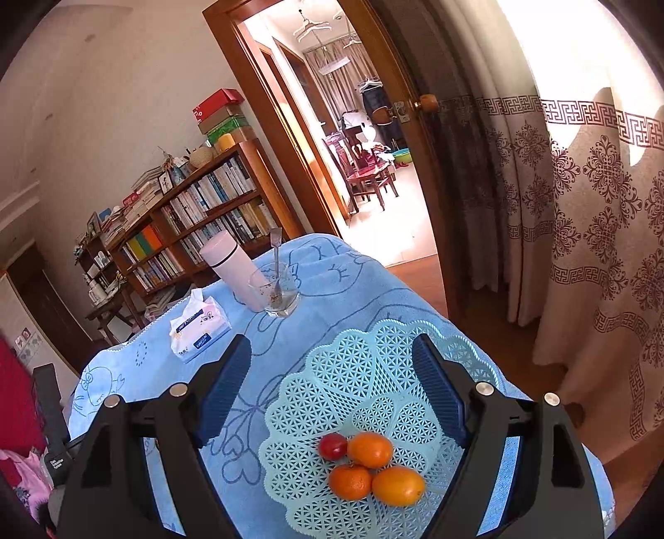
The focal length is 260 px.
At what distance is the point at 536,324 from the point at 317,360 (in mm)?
1038

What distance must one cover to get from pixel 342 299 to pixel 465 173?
783 millimetres

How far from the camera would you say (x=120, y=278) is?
2008mm

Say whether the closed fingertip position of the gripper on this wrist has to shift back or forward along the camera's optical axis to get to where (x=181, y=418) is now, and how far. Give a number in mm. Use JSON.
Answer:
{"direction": "back", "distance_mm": 70}

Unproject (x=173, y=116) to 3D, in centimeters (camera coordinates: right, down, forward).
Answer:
(-95.0, -95.1, 113.0)

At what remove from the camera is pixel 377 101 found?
3.661 meters

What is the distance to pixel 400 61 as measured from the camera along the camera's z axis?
575mm

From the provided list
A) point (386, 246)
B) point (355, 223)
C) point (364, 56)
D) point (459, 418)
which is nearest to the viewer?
point (459, 418)

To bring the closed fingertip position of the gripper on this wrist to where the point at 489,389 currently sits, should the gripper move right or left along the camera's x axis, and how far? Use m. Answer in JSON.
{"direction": "right", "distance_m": 0.054}

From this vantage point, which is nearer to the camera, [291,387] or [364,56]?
[291,387]

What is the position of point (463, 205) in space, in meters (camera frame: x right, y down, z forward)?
(0.544, -0.270, 0.904)

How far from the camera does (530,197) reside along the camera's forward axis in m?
0.550

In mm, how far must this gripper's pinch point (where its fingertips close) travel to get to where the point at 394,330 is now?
128

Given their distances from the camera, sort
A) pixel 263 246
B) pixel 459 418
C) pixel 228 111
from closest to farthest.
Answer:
pixel 459 418 → pixel 228 111 → pixel 263 246

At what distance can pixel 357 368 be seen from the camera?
0.256m

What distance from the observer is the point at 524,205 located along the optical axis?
58.2 centimetres

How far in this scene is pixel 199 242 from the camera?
1502 millimetres

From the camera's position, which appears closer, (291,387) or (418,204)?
(291,387)

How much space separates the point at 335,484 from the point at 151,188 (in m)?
1.677

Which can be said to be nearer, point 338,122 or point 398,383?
point 398,383

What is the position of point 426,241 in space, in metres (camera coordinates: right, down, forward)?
(0.744, -0.229, 1.842)

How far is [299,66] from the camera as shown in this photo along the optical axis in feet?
10.752

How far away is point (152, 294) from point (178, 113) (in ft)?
4.981

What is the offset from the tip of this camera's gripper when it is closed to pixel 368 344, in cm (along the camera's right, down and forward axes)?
(4.0, 3.8, 12.4)

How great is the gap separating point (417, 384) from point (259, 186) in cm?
115.5

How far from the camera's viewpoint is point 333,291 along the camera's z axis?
16.53 inches

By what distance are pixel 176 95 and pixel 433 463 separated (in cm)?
183.9
